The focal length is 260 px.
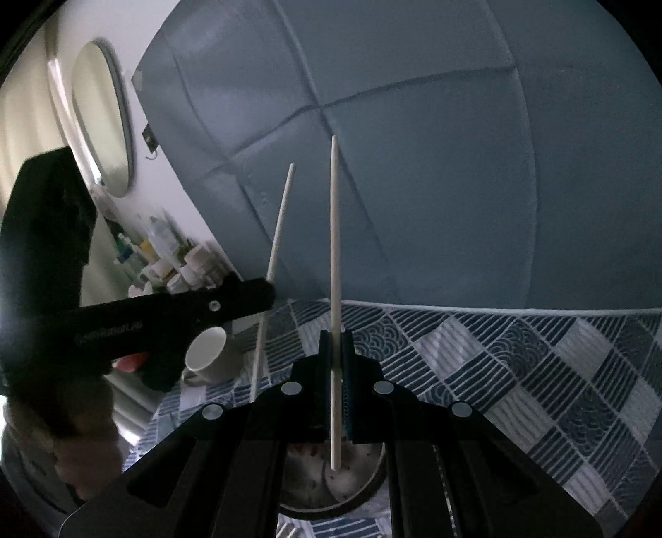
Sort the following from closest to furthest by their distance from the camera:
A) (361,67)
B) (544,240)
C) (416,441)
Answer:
(416,441) → (361,67) → (544,240)

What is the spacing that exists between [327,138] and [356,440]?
0.284 m

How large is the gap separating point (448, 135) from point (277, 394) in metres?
0.249

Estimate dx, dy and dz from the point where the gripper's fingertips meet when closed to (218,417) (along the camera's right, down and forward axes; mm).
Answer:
(-35, 6, -67)

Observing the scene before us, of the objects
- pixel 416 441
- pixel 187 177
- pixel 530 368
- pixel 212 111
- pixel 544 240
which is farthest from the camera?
pixel 187 177

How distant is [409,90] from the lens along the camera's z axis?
184 millimetres

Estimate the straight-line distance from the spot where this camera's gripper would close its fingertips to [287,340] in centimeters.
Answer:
34.0

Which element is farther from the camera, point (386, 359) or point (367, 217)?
point (386, 359)

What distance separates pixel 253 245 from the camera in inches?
19.00

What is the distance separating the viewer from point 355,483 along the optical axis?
20.5 cm

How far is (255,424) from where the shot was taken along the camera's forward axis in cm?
6.2

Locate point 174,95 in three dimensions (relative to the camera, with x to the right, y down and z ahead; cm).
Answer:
(-26.9, -31.1, 29.3)

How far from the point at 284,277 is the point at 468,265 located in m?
0.343

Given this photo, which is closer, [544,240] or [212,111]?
[544,240]

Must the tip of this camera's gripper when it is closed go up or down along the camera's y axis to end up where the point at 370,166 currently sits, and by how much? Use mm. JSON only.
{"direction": "up", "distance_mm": 157}

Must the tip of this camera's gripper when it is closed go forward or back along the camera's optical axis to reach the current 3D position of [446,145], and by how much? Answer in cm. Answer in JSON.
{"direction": "forward", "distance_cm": 7.6}

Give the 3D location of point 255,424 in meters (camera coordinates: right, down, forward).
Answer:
(-0.021, 0.043, 0.062)

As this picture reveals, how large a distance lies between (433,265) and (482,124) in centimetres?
19.2

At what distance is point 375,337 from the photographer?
0.381 metres

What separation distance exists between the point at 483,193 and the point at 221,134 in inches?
14.35

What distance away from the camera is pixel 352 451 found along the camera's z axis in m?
0.235

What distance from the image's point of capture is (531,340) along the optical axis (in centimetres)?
25.5

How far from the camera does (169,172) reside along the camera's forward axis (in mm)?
450

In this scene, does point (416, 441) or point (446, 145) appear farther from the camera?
point (446, 145)

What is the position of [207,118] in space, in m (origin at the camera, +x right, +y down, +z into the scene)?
(-0.191, -0.243, 0.307)

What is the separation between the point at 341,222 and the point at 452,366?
245 mm

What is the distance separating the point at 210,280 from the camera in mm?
568
